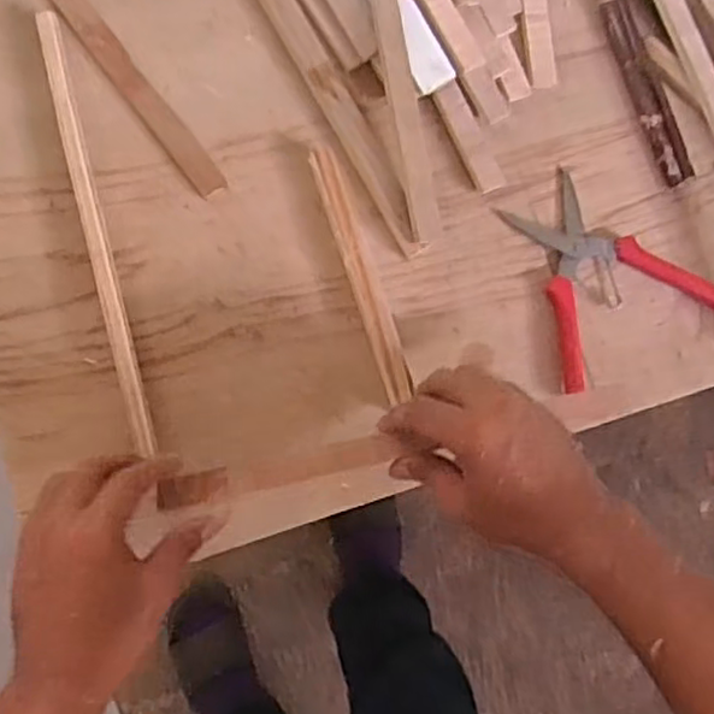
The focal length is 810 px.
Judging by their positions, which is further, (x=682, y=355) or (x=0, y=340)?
(x=682, y=355)

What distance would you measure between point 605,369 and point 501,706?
3.168ft

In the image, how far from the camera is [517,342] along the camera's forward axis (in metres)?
0.642

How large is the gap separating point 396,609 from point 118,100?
79.7cm

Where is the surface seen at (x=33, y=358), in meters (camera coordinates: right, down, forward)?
(-0.232, 0.001, 0.575)

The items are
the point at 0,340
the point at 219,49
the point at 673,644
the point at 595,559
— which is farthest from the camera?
the point at 219,49

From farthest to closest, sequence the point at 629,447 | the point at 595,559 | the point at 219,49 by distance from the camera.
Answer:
1. the point at 629,447
2. the point at 219,49
3. the point at 595,559

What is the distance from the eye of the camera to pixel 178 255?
0.600m

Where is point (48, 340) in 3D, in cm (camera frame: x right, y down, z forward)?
(-22.4, -1.2, 58.1)

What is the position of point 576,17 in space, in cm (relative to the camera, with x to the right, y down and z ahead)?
(18.3, -28.4, 67.4)

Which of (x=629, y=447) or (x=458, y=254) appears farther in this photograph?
(x=629, y=447)

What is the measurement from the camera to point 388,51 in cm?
60.8

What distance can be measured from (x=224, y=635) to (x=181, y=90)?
0.962 meters

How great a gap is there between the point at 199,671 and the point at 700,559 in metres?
0.924

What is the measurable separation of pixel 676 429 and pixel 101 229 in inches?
49.51

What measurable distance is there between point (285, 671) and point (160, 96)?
1061 mm

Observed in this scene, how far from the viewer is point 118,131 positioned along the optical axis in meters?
0.603

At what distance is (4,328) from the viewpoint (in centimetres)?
57.3

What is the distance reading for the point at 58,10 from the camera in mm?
603

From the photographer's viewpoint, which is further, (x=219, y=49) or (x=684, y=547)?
(x=684, y=547)

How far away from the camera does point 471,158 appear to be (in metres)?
0.641

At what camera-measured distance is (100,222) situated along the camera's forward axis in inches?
22.87

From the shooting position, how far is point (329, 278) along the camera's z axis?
24.24 inches
